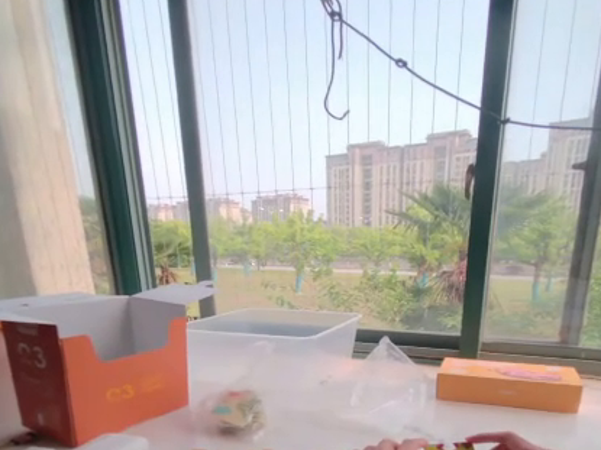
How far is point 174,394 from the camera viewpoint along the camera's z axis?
683 mm

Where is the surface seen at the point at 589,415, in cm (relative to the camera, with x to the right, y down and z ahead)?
(45.4, 38.3, 60.7)

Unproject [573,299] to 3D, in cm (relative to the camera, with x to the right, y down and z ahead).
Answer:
(55.4, 19.0, 87.5)

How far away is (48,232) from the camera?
6.986 ft

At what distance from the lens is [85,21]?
1280mm

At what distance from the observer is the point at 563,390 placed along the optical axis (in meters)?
0.625

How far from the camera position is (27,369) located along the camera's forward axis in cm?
58.9

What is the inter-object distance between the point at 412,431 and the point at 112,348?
518 millimetres

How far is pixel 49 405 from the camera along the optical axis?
57.4cm

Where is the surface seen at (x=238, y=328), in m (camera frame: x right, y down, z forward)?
(-0.154, 0.332, 1.102)

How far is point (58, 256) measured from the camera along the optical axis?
201.6 centimetres

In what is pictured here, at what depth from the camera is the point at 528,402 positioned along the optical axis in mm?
632

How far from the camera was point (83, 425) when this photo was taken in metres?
0.557
